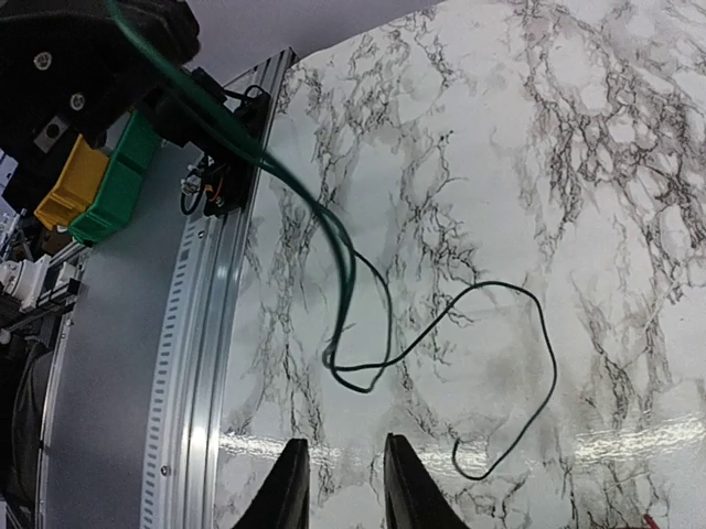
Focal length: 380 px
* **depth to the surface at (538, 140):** 26 centimetres
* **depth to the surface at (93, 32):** 7 centimetres
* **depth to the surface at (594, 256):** 21 centimetres
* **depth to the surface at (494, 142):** 28 centimetres
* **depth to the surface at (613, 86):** 24 centimetres
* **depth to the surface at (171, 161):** 61 centimetres
